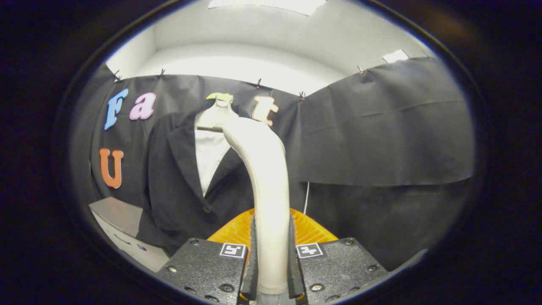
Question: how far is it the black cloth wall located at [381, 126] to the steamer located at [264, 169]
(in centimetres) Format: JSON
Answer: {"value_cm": 59.3}

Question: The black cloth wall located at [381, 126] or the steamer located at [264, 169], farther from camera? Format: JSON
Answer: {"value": "black cloth wall"}

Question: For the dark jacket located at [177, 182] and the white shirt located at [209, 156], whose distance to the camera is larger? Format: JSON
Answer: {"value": "white shirt"}

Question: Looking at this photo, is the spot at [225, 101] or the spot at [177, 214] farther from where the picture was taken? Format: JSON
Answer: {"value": "spot at [225, 101]"}

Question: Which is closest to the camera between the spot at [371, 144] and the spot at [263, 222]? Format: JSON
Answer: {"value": "spot at [263, 222]"}

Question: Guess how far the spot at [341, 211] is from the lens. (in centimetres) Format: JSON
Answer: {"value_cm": 64.1}

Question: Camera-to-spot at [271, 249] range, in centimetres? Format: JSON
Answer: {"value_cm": 8.1}

